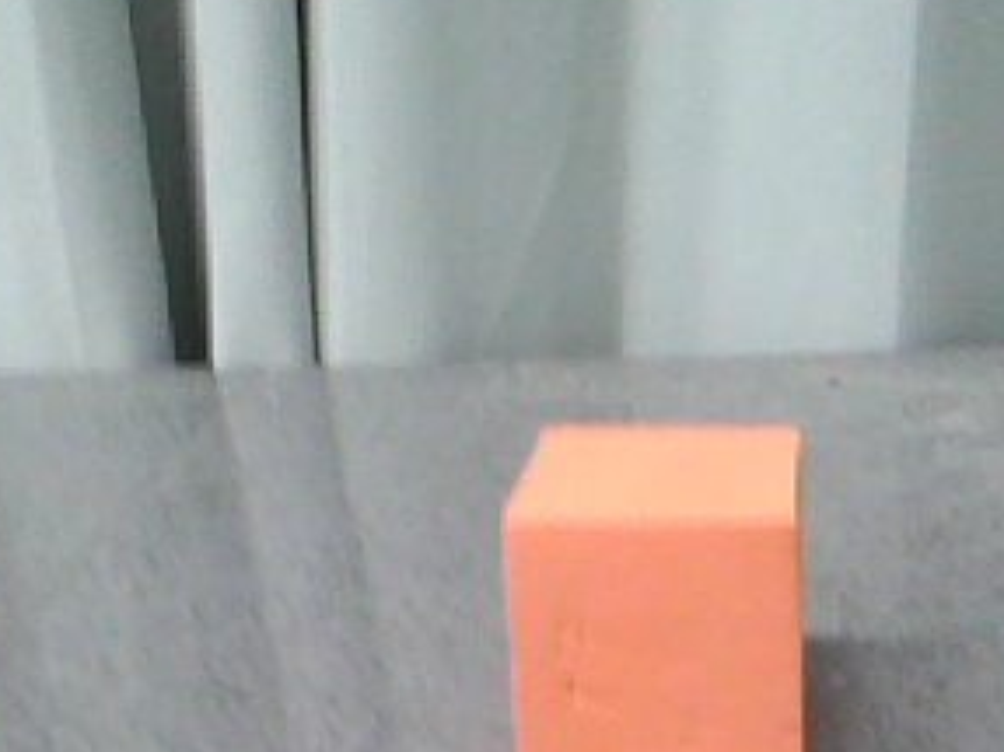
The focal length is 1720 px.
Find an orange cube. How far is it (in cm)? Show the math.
Position in the image: (648, 529)
Edges: (508, 610), (799, 610)
Span in the image = 799 - 508 = 291 px
Real span ≈ 5.9 cm
Distance = focal length × real span / span in the image = 1720 × 5.9 / 291 = 34.9 cm
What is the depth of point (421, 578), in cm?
48.0
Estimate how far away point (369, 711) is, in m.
0.407
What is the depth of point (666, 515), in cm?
34.3
